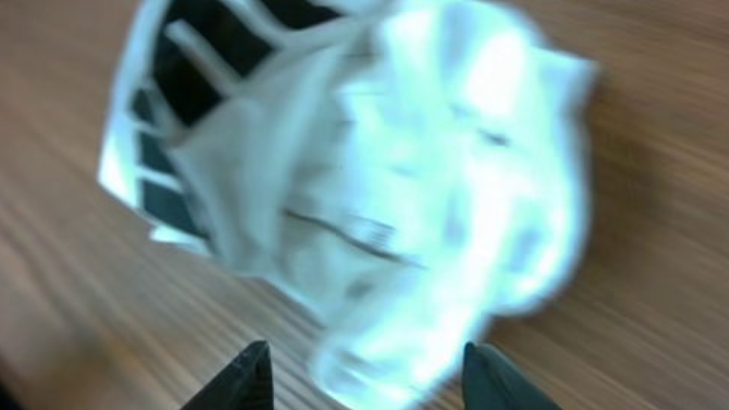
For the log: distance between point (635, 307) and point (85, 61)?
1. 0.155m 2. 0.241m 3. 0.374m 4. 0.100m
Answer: 3. 0.374m
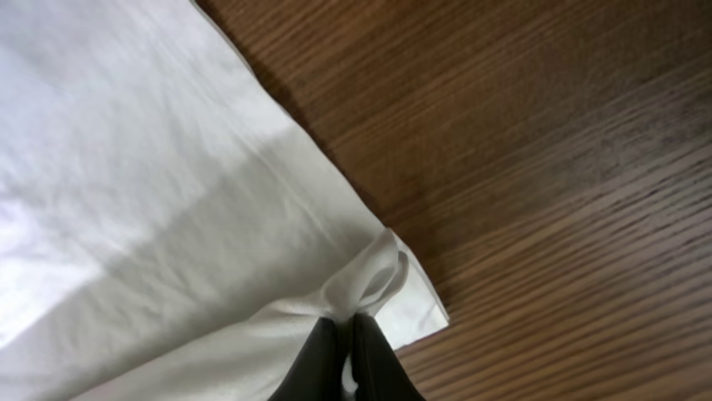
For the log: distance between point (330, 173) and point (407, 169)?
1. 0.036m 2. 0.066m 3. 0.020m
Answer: 1. 0.036m
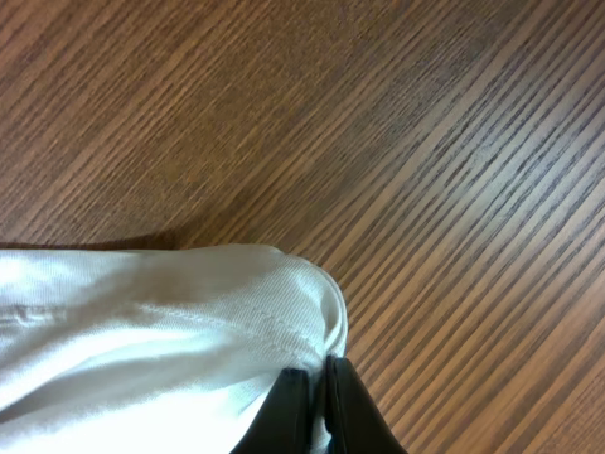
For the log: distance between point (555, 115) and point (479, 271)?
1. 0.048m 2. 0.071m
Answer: 2. 0.071m
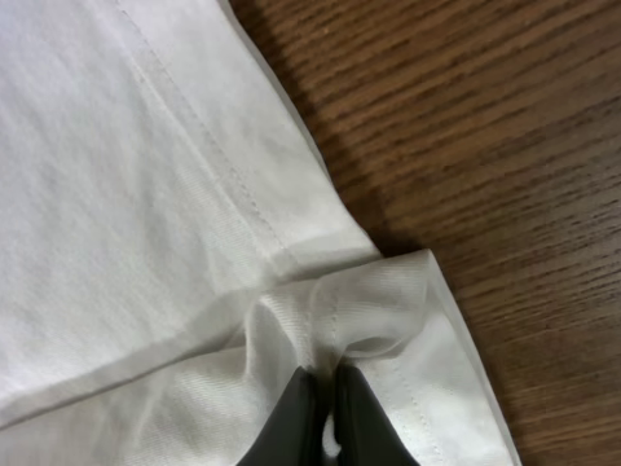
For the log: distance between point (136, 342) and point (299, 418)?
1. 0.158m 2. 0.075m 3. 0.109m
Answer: 2. 0.075m
